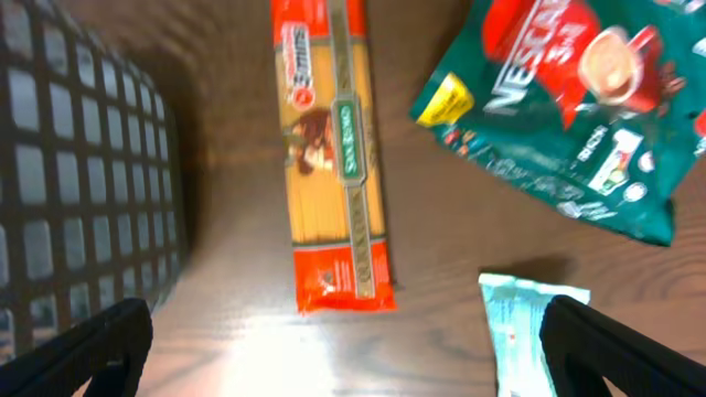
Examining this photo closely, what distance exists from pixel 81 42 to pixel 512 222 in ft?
1.179

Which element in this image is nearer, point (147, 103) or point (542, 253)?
point (147, 103)

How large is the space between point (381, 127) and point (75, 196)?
0.803 ft

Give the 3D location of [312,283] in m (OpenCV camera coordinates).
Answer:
(-0.033, 0.077, 0.317)

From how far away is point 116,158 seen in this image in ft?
0.767

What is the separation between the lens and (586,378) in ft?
0.279

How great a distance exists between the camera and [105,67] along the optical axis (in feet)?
0.762

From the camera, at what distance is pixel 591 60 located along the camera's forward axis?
0.261 metres

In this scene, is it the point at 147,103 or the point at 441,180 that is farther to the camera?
the point at 441,180

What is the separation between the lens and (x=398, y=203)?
0.345 metres

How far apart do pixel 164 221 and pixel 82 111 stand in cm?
11.2

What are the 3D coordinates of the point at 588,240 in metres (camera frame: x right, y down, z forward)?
(0.225, 0.042, 0.335)

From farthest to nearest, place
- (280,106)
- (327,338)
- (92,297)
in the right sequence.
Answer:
(327,338) → (280,106) → (92,297)

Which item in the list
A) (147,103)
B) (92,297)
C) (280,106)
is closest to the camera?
(92,297)

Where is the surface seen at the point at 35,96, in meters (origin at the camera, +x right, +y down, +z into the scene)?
(-0.153, -0.049, 0.172)

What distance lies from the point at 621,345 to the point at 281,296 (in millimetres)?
312

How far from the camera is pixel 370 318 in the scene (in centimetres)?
34.7

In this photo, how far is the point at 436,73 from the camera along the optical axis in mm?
314

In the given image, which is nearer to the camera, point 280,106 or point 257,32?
point 280,106

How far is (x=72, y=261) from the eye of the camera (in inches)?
7.27

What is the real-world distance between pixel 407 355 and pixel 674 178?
26.7cm

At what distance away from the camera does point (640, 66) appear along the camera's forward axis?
0.883 ft

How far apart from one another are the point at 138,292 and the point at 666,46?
425 millimetres
